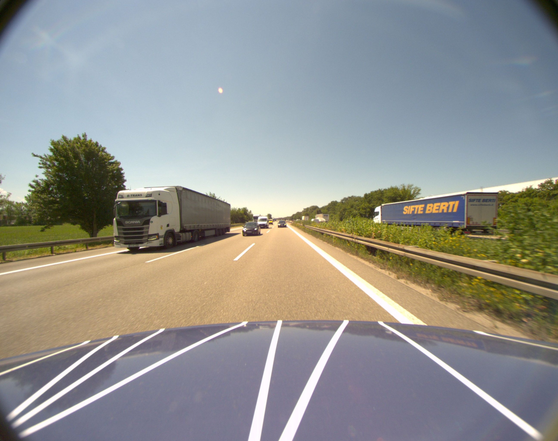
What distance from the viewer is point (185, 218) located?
553 inches

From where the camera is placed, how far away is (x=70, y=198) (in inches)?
759

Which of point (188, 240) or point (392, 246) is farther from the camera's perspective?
point (188, 240)

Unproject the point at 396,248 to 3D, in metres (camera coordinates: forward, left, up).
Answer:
(6.48, -3.85, -0.84)

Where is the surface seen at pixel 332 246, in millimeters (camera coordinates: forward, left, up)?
(11372, -3044, -1398)

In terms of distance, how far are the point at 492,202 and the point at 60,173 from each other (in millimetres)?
34144

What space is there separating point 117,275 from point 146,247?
485 centimetres

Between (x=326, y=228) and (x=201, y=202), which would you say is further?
(x=201, y=202)

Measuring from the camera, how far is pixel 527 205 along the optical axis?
1428cm

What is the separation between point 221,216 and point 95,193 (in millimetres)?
11429

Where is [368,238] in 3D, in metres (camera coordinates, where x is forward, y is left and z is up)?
(7.53, -3.38, -0.59)

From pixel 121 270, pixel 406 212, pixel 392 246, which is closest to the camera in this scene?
pixel 392 246

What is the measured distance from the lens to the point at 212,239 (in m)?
18.2

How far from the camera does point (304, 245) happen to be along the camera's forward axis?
12.4 metres

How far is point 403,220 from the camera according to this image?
81.0 ft

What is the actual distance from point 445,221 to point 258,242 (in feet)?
58.2

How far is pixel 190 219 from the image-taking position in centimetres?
1478

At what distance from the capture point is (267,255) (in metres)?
9.53

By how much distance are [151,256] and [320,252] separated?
8.65m

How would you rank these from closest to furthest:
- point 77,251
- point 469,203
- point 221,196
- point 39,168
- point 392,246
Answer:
1. point 392,246
2. point 77,251
3. point 469,203
4. point 39,168
5. point 221,196

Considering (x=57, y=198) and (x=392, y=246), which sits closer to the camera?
(x=392, y=246)

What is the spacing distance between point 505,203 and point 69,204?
34.3 metres

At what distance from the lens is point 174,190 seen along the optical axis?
1290 cm
